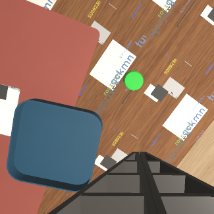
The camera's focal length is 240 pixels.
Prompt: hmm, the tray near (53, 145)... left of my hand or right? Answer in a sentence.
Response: Measured against the claw, the tray near (53, 145) lies left.

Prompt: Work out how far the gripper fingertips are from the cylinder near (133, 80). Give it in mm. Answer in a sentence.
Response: The cylinder near (133, 80) is located 199 millimetres from the end effector's fingertips.

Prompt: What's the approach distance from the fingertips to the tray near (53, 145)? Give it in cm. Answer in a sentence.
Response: The gripper's remaining advance to be level with the tray near (53, 145) is 25.6 centimetres.

